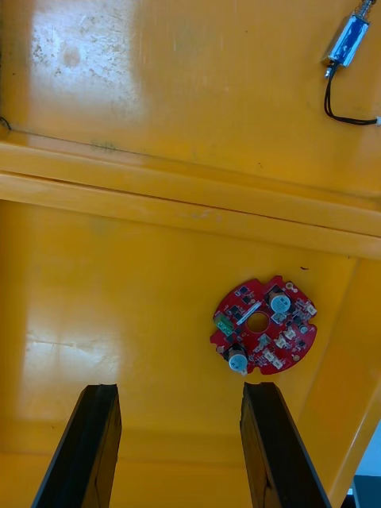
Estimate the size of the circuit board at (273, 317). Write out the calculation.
Actual size ≈ 8.7 cm
Edge pixels: (229, 362), (300, 290)
Apparent size = √((300 − 229)² + (362 − 290)²) = 101 px
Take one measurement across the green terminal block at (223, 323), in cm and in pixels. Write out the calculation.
Actual size ≈ 1.9 cm
Edge pixels: (216, 316), (232, 332)
Apparent size = √((232 − 216)² + (332 − 316)²) = 23 px
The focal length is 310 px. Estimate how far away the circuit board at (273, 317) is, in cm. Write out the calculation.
Depth = focal length × actual size ÷ apparent size = 310 × 8.7 ÷ 101 = 26.7 cm
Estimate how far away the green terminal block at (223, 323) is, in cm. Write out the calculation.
Depth = focal length × actual size ÷ apparent size = 310 × 1.9 ÷ 23 = 25.6 cm
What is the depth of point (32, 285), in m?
0.260
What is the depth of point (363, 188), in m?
0.253
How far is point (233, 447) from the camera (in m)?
0.331
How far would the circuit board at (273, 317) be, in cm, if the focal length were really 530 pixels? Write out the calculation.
Depth = focal length × actual size ÷ apparent size = 530 × 8.7 ÷ 101 = 45.7 cm
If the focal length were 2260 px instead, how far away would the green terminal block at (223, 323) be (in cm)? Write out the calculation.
Depth = focal length × actual size ÷ apparent size = 2260 × 1.9 ÷ 23 = 186.7 cm
